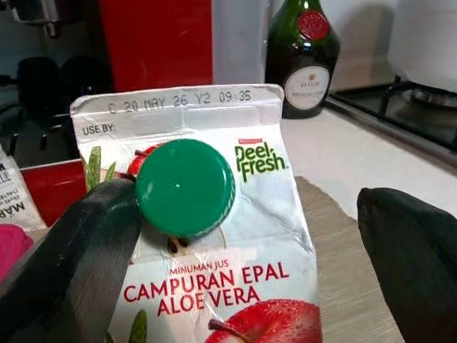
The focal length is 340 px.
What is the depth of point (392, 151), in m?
0.348
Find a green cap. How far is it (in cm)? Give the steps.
Position in the image: (184, 182)
Edge pixels: (137, 196), (233, 179)
Apparent span = √((233 − 137)² + (196 − 179)²) = 97 px
Physical span ≈ 2.6 cm
Distance = focal length × physical span / apparent span = 340 × 2.6 / 97 = 9.1 cm
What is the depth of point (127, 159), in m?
0.111
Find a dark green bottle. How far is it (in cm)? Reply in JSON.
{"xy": [304, 45], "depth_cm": 38.4}
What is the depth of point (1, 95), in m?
0.365
